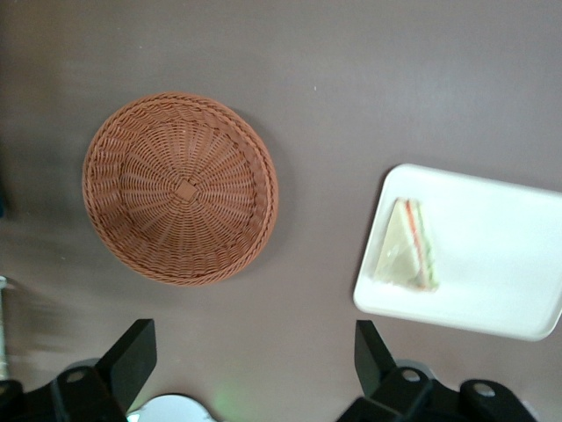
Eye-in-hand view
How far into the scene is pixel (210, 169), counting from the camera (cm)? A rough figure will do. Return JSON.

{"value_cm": 54}

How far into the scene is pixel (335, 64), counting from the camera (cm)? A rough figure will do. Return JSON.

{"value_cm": 51}

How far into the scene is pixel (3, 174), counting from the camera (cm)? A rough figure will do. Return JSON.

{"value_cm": 55}

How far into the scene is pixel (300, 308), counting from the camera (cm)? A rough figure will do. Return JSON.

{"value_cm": 62}

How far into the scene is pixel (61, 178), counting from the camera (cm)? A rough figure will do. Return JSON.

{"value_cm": 55}

